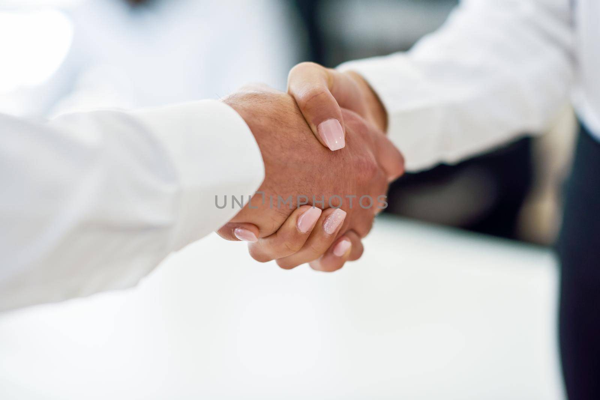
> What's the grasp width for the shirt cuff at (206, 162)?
About 2.2 in, judging by the image.
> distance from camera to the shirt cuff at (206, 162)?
19.2 in from the camera.
